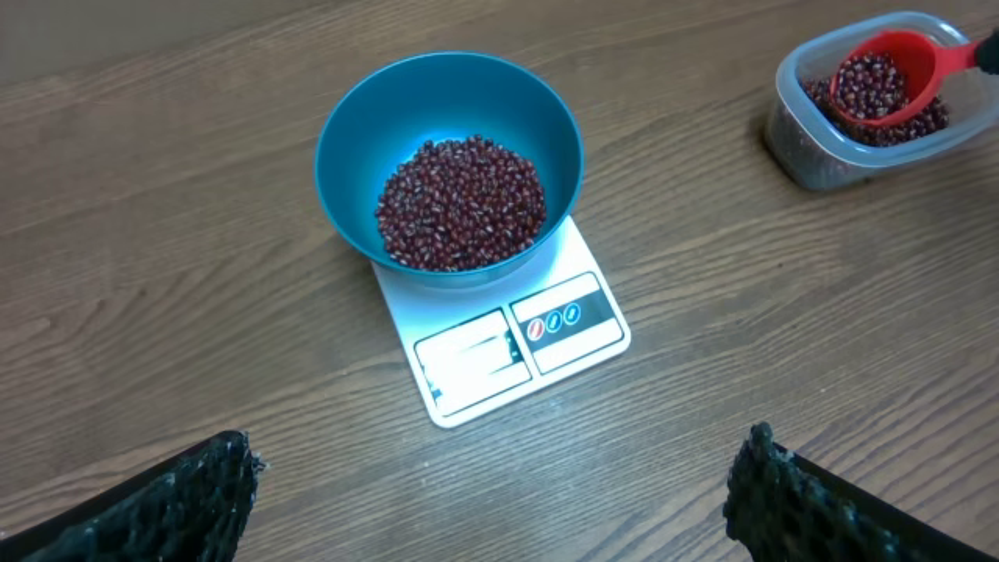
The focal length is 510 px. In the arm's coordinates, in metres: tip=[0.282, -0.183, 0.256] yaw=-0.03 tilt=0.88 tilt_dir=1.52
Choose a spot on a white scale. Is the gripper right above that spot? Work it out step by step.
White scale: pixel (523, 334)
Going straight down, the gripper lands at: (489, 496)
Gap right in the image: about 0.023 m
Gap up in the image: about 0.105 m
Image right, in the arm's axes = (cos(yaw), sin(yaw)) = (cos(-0.03), sin(-0.03)) = (1.000, -0.030)
Image up, in the arm's axes = (-sin(yaw), cos(yaw)) = (0.030, 1.000)
Move = gap right * image right + gap up * image up = 0.023 * (1.000, -0.030) + 0.105 * (0.030, 1.000) = (0.026, 0.104) m
Goal = tip + move = (0.282, -0.183) + (0.026, 0.104) = (0.308, -0.079) m
Length of the move = sqrt(0.026^2 + 0.104^2) = 0.107 m
Lined up (within 0.02 m)? 0.107 >= 0.02, so no
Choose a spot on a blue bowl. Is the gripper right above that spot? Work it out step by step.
Blue bowl: pixel (356, 131)
Going straight down, the gripper lands at: (489, 496)
Gap right in the image: about -0.095 m
Gap up in the image: about 0.226 m
Image right, in the arm's axes = (cos(yaw), sin(yaw)) = (cos(-0.03), sin(-0.03)) = (1.000, -0.030)
Image up, in the arm's axes = (-sin(yaw), cos(yaw)) = (0.030, 1.000)
Move = gap right * image right + gap up * image up = -0.095 * (1.000, -0.030) + 0.226 * (0.030, 1.000) = (-0.088, 0.229) m
Goal = tip + move = (0.282, -0.183) + (-0.088, 0.229) = (0.194, 0.046) m
Length of the move = sqrt((-0.088)^2 + 0.229^2) = 0.245 m
Lined up (within 0.02 m)? 0.245 >= 0.02, so no
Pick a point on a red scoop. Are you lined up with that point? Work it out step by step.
Red scoop: pixel (885, 75)
Going straight down, the gripper lands at: (489, 496)
Gap right in the image: about 0.293 m
Gap up in the image: about 0.290 m
Image right, in the arm's axes = (cos(yaw), sin(yaw)) = (cos(-0.03), sin(-0.03)) = (1.000, -0.030)
Image up, in the arm's axes = (-sin(yaw), cos(yaw)) = (0.030, 1.000)
Move = gap right * image right + gap up * image up = 0.293 * (1.000, -0.030) + 0.290 * (0.030, 1.000) = (0.302, 0.281) m
Goal = tip + move = (0.282, -0.183) + (0.302, 0.281) = (0.584, 0.098) m
Length of the move = sqrt(0.302^2 + 0.281^2) = 0.413 m
Lined up (within 0.02 m)? 0.413 >= 0.02, so no
